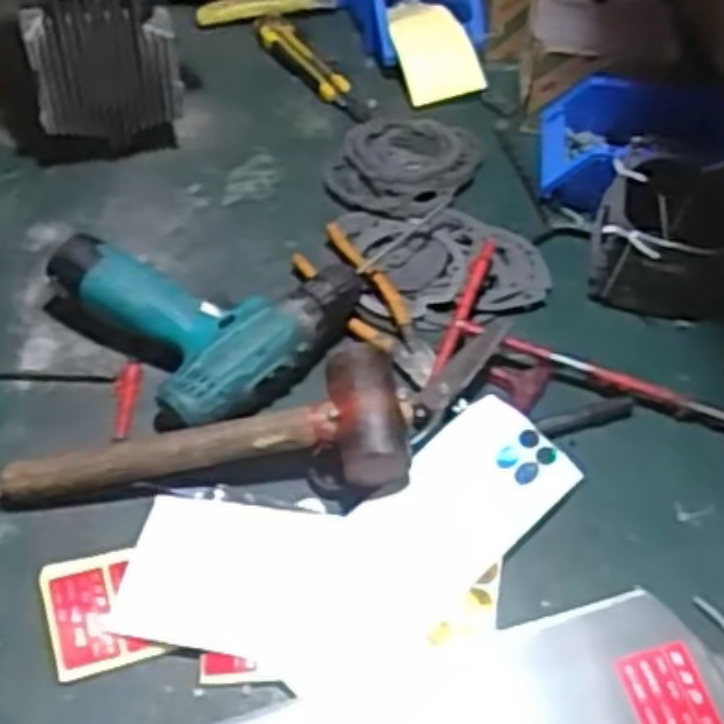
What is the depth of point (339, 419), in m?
0.733
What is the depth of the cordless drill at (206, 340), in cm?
84.8
